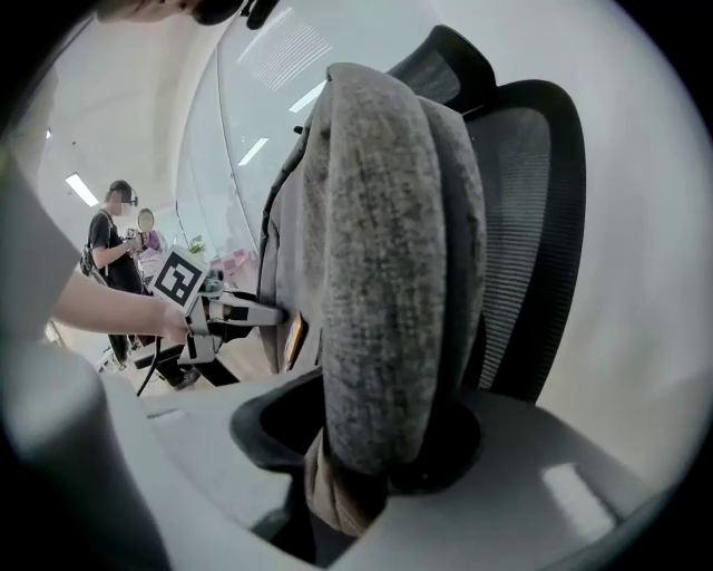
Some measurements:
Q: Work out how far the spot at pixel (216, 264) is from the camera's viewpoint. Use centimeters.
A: 80.2
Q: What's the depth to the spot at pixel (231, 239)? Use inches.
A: 42.1
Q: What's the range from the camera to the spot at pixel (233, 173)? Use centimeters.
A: 73.6
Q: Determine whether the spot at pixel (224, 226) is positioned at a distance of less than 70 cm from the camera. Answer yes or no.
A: No.
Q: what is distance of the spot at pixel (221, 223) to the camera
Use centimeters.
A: 107.6
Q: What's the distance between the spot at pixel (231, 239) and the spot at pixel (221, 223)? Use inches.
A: 7.7
